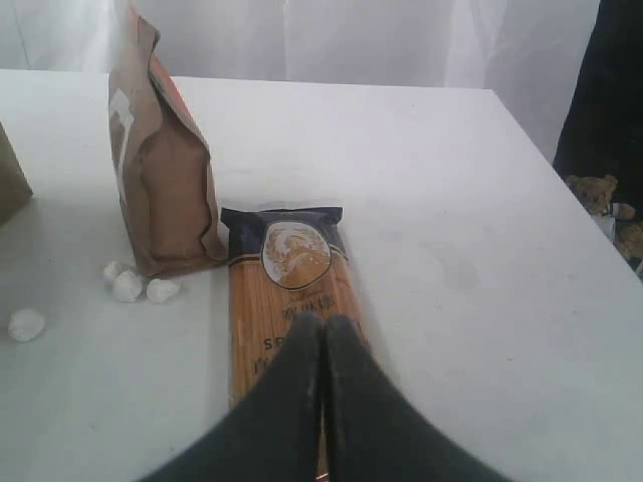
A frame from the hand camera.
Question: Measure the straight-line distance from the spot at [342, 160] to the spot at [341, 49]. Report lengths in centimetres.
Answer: roughly 29.6 centimetres

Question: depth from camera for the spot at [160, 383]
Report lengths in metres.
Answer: roughly 0.297 metres

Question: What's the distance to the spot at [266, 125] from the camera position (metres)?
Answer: roughly 0.603 metres

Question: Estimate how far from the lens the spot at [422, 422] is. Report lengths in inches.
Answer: roughly 3.0 inches

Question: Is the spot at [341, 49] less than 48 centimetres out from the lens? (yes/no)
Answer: no

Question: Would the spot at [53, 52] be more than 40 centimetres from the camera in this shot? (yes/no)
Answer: yes

